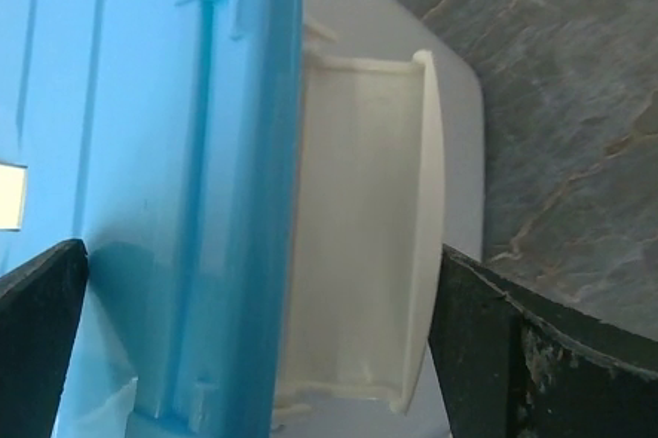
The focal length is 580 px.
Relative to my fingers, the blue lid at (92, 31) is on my left.
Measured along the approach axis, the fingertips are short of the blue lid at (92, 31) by 55 millimetres.
